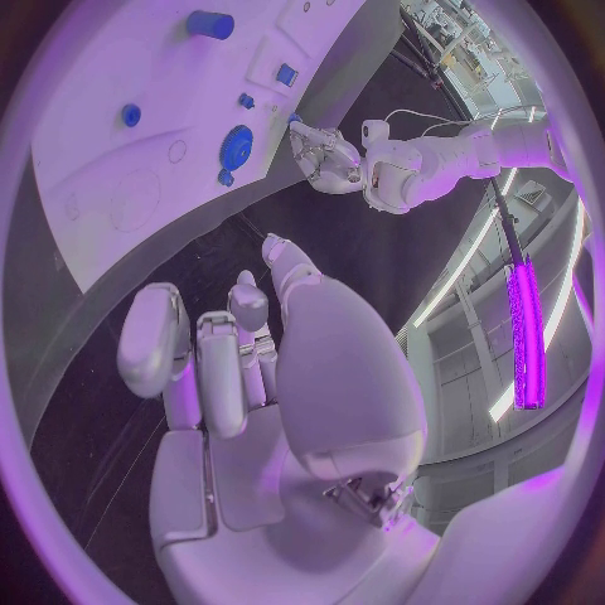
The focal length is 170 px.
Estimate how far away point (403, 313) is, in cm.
108.3
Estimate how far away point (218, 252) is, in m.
0.776
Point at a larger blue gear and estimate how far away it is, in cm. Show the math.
Pixel: (236, 148)
Edge pixels: (226, 169), (247, 127)
Size in the image = sqrt((247 - 226)^2 + (169 - 127)^2) = 47 px
Real size ≈ 5.8 cm
Depth = focal length * real size / size in the image = 170 * 5.8 / 47 = 21.0 cm
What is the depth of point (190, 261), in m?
0.693
